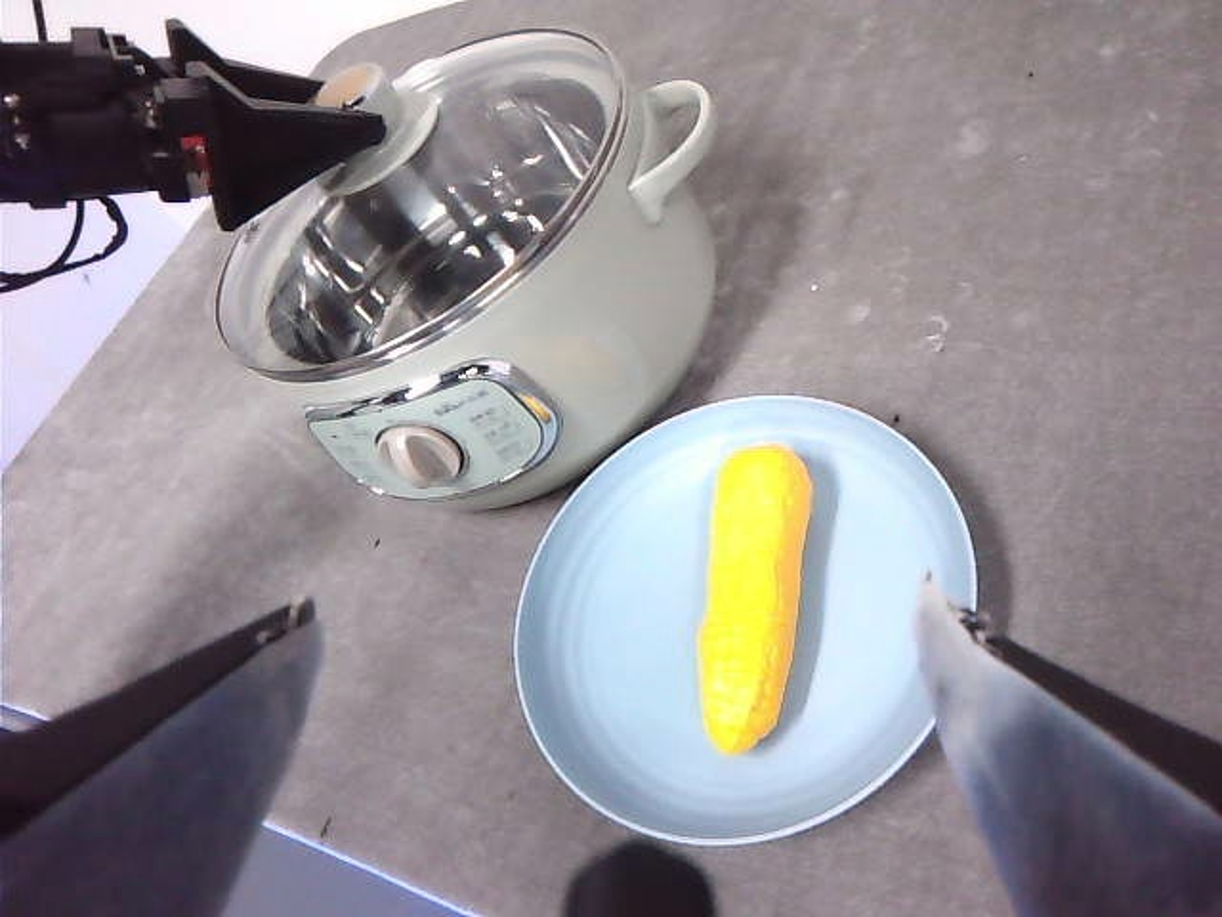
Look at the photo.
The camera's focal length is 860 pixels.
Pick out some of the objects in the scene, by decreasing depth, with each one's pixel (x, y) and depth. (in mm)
- light blue plate: [611, 600]; 404 mm
- white electric cooking pot: [472, 310]; 362 mm
- yellow corn cob: [764, 493]; 360 mm

